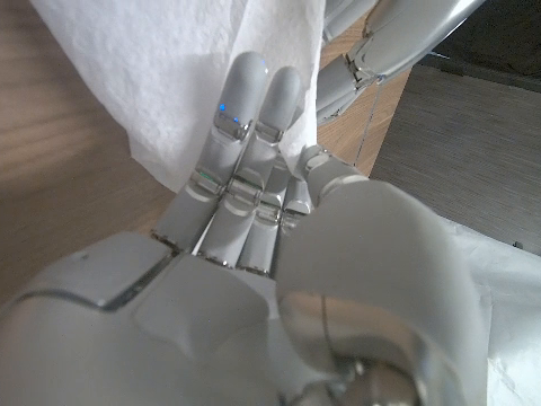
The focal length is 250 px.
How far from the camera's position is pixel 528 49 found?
69.7cm

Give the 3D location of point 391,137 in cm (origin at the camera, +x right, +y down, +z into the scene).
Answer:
(73.8, -36.8, 154.3)

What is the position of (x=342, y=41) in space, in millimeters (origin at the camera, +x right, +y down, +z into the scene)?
(78, -162, 278)

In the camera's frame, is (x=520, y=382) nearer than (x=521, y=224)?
Yes

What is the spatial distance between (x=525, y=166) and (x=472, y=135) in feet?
0.915

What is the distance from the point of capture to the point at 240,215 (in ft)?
0.347

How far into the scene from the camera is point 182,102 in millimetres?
136

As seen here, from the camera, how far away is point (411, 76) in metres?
1.406

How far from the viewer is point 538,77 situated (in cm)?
75.1

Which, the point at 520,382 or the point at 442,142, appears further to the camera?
the point at 442,142

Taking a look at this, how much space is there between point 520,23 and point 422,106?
76.6 cm

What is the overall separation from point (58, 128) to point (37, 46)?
0.096 ft

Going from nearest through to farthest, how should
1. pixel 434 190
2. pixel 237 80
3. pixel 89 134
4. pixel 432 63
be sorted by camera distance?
1. pixel 237 80
2. pixel 89 134
3. pixel 432 63
4. pixel 434 190

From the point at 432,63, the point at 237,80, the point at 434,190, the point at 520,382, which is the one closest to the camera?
the point at 237,80

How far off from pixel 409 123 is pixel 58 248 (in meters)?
1.688

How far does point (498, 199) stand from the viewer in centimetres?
138.8

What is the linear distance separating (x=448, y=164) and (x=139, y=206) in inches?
66.64

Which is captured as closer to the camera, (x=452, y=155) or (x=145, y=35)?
(x=145, y=35)

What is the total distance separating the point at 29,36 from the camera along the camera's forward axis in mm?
96

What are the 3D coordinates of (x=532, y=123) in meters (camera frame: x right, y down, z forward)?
(1.243, -0.346, 1.208)

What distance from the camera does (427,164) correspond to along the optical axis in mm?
1488

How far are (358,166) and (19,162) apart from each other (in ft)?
1.923

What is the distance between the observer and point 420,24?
150 millimetres
